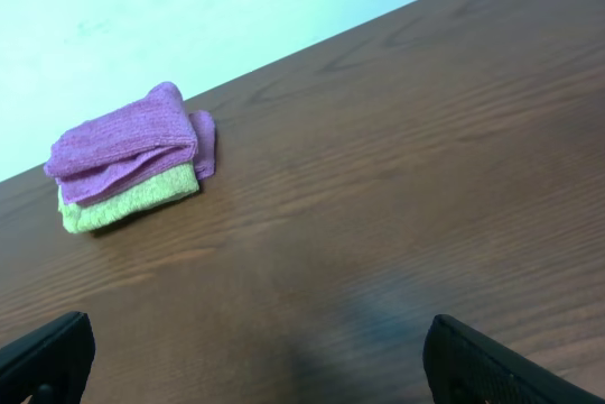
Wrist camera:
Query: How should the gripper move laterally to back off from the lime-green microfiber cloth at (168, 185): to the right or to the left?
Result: right
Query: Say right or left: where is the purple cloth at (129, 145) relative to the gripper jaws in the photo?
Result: left
